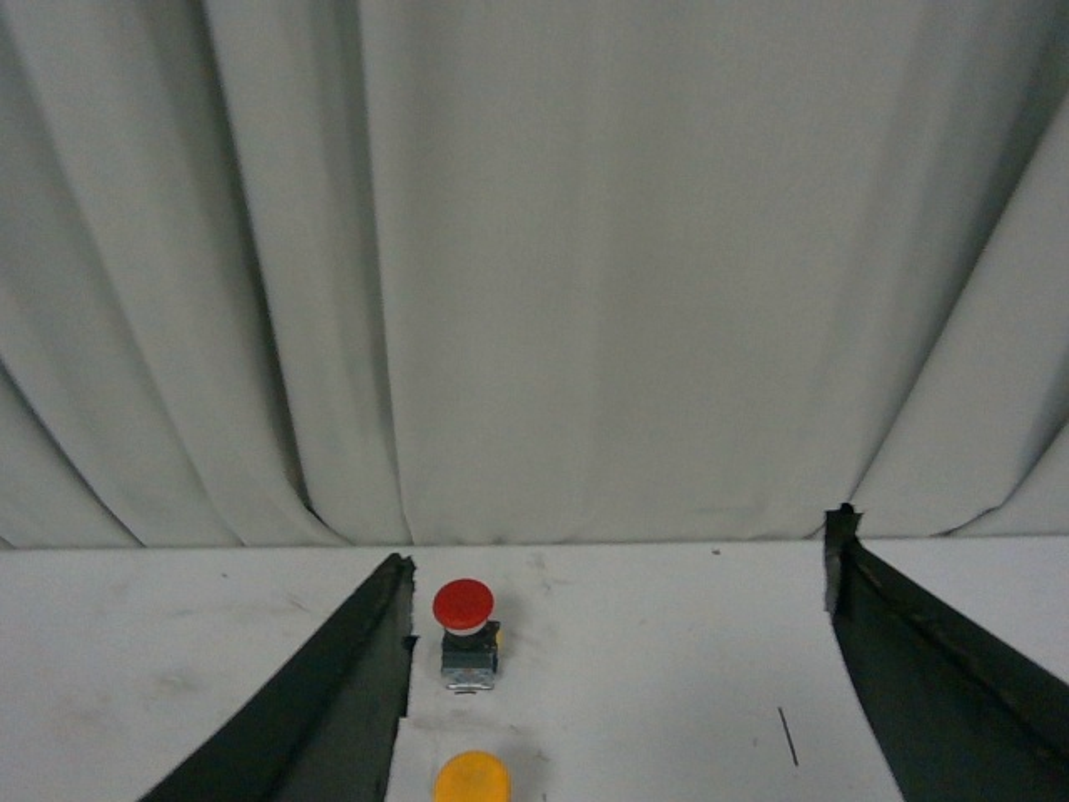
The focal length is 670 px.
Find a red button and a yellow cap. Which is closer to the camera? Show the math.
Red button: pixel (465, 600), depth ≈ 40.6 cm
Yellow cap: pixel (473, 777), depth ≈ 32.1 cm
Comparison: 32.1 < 40.6
Answer: yellow cap
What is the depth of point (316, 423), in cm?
43.8
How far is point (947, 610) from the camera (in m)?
0.079
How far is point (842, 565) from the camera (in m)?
0.092
